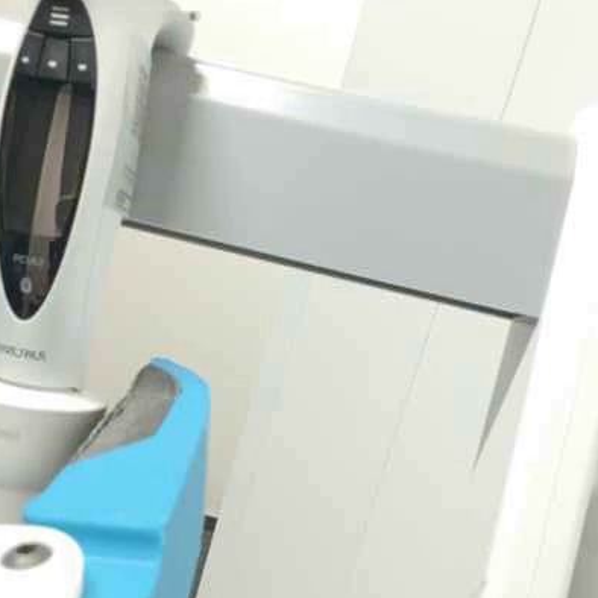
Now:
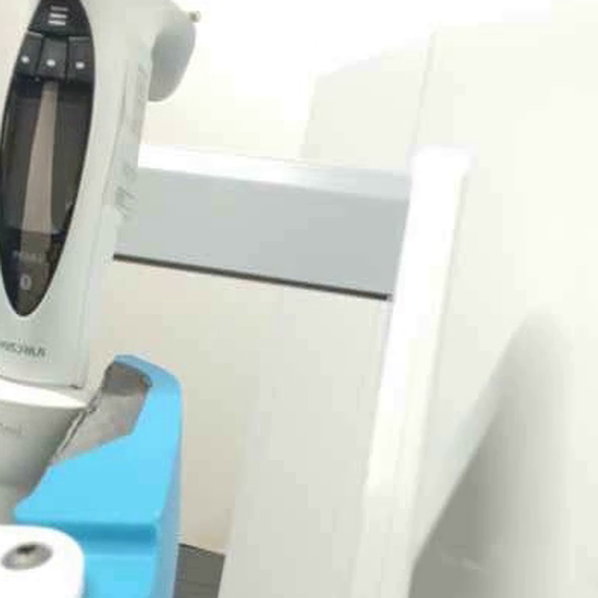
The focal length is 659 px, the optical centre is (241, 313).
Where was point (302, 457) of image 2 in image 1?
[315, 460]
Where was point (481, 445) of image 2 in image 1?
[583, 503]
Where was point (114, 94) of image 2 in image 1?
moved
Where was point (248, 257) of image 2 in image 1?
[318, 241]
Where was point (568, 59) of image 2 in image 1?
out of view
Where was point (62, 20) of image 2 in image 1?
moved
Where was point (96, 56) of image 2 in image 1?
moved
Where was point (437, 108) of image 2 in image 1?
[553, 43]
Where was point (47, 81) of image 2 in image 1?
moved
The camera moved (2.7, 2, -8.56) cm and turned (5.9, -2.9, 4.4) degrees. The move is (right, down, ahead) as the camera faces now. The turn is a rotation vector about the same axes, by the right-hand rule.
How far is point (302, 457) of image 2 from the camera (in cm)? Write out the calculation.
Same point in image 1: (315, 460)
Lens distortion: small
Without the rotation = (315, 460) rotated by (-5.9, 2.9, -4.4) degrees = (366, 527)
Disparity in y = 527 − 457 = 70 px
Pixels from centre = 527 − 313 = 214 px
Depth = (focal length × move down − pixels from centre × move ahead) ÷ disparity = (659 × 2 − 214 × (-8.56)) ÷ 70 = (1318 − (-1831.84)) ÷ 70 = 3149.84 ÷ 70 = 45.0 cm
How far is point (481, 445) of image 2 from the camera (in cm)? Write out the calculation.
Same point in image 1: (583, 503)
Lens distortion: small
Without the rotation = (583, 503) rotated by (-5.9, 2.9, -4.4) degrees = (657, 555)
Disparity in x = 657 − 481 = 176 px
Pixels from centre = 657 − 241 = 416 px
Depth = (focal length × move right − pixels from centre × move ahead) ÷ disparity = (659 × 2.7 − 416 × (-8.56)) ÷ 176 = (1779.3 − (-3560.96)) ÷ 176 = 5340.26 ÷ 176 = 30.3 cm
